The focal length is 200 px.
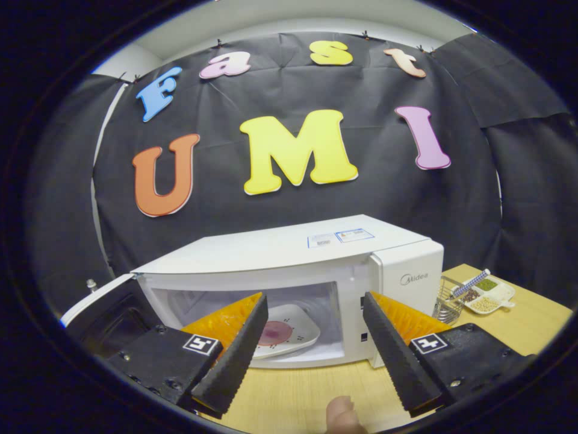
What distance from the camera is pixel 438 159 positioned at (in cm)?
52.0

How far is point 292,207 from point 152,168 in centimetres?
53.1

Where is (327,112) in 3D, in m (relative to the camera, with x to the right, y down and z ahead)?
(0.124, -0.420, 0.575)

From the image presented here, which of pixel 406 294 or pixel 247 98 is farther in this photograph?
pixel 247 98

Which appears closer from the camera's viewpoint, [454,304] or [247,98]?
[454,304]

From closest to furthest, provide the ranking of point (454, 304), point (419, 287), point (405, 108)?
point (419, 287)
point (454, 304)
point (405, 108)

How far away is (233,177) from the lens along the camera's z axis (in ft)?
1.89

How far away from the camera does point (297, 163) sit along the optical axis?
581mm

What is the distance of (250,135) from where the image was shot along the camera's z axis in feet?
1.91

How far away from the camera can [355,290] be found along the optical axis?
0.20 metres

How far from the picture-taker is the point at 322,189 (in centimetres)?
58.0

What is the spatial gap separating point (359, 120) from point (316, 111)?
156 mm

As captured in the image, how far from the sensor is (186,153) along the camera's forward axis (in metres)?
0.55

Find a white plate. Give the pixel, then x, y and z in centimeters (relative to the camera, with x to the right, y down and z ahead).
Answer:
(294, 330), at (0.5, 24.6, 30.9)

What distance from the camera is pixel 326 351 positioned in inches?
9.53

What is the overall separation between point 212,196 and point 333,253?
1.578 ft

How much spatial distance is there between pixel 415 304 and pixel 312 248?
0.525 ft

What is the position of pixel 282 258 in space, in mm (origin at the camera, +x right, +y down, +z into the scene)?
(-8, 58, 230)

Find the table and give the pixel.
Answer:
(294, 401)
